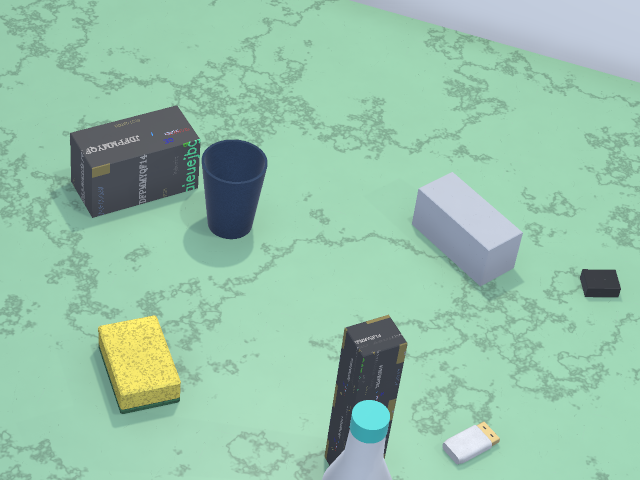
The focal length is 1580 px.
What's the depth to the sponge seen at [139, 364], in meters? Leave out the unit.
1.51

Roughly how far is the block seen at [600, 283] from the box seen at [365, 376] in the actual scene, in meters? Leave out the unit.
0.41

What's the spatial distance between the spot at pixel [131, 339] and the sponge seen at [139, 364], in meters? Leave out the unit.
0.03

